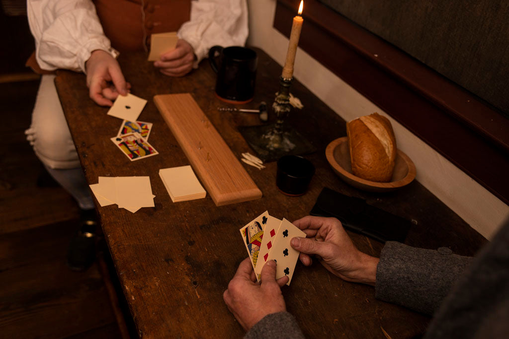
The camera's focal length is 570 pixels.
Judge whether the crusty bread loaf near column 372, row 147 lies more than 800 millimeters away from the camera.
Yep.
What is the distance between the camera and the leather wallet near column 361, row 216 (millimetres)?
1026 millimeters.
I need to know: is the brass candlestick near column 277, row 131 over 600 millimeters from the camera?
Yep.
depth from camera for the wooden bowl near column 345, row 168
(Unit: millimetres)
1143 millimeters.
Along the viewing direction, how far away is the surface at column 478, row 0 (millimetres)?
1022 millimeters.
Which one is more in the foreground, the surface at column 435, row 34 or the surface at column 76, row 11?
The surface at column 435, row 34.
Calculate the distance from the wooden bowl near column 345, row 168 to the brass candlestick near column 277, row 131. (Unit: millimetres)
158 millimeters.
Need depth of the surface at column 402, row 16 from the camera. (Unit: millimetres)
1168 millimeters.
